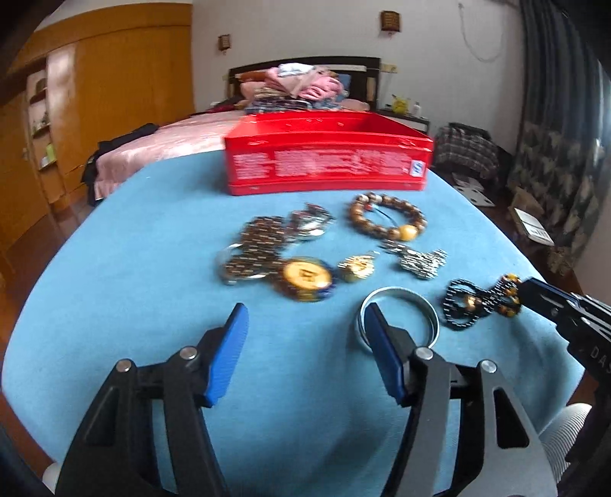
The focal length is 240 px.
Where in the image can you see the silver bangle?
[420,302]

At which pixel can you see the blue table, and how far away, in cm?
[114,306], 12.7 cm

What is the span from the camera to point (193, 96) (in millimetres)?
2806

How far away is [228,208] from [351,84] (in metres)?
2.38

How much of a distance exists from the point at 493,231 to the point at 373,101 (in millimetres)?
2292

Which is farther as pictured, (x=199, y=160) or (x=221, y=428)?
(x=199, y=160)

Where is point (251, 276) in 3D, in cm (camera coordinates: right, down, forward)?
(-3.6, 1.6, 14.9)

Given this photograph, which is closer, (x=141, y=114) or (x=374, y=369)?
(x=374, y=369)

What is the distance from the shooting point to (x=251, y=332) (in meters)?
0.12

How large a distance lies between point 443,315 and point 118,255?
0.27m

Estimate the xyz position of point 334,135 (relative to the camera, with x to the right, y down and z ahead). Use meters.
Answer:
(0.028, -0.117, 0.218)

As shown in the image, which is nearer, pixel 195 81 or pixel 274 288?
pixel 274 288

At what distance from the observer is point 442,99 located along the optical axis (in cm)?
163.0

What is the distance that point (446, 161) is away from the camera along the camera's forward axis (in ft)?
5.73

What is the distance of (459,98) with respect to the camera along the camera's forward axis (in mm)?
1533

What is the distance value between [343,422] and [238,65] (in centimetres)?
343.0

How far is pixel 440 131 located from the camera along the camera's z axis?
164.8 centimetres

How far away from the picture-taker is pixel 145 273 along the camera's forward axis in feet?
0.51

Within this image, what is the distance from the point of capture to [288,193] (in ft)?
0.84
